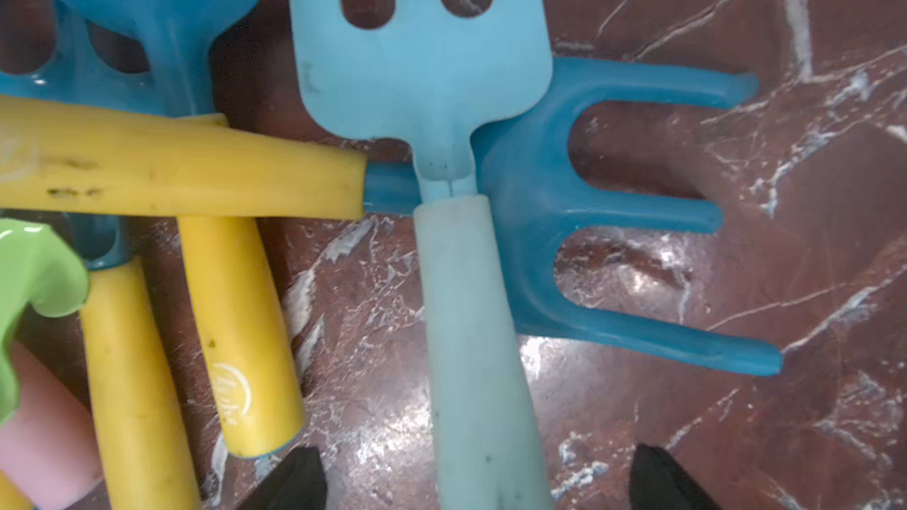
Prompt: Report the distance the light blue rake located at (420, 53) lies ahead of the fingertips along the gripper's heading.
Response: roughly 5.4 cm

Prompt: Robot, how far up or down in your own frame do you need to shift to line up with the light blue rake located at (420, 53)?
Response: up 7.2 cm

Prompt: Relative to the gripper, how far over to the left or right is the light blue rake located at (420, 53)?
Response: left 1.4 cm

